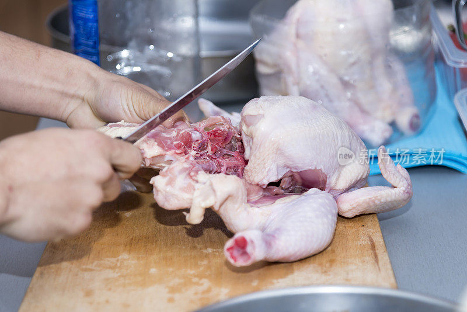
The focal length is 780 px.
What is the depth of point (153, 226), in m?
0.859
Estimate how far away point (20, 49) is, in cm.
94.2
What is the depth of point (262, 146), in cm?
81.8
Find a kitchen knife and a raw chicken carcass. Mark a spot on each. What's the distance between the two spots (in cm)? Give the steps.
Kitchen knife: pixel (188, 96), depth ≈ 81.4 cm
Raw chicken carcass: pixel (271, 176), depth ≈ 82.7 cm
Gap in the image plane ≈ 12.0 cm
Depth gap = 82.7 - 81.4 = 1.3 cm
Straight-line distance = √(gap in the image plane² + depth gap²) = √(12.0² + 1.3²) = 12.1 cm
